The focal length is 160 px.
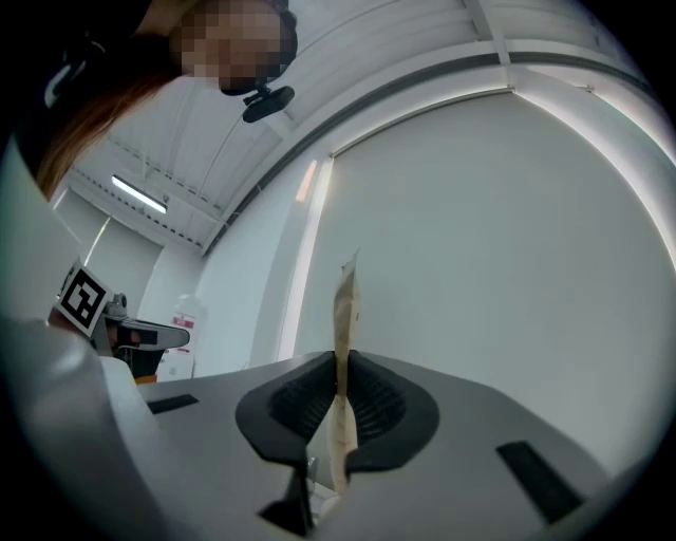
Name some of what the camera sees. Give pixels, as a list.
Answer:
- wrapped toothbrush [344, 295]

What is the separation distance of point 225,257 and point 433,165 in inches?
73.43

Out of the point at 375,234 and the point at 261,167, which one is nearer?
the point at 375,234

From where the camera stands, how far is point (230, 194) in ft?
6.76

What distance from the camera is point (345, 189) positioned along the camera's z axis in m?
0.88

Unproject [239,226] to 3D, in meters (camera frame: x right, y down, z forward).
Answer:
(-1.204, -0.533, 1.681)

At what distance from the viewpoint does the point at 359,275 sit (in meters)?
0.56

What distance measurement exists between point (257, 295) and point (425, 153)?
1.01 m

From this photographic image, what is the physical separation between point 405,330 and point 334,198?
2.673 ft

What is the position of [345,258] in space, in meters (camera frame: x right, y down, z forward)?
(0.021, -0.052, 0.633)

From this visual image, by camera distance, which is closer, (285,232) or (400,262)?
(400,262)

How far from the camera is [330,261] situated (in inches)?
26.71

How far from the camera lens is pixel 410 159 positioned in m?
0.67

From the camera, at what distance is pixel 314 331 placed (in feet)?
1.85

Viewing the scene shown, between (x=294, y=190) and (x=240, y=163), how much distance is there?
1519 millimetres

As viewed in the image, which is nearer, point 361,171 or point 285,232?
point 285,232

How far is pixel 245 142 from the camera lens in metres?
1.37

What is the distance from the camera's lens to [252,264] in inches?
30.28
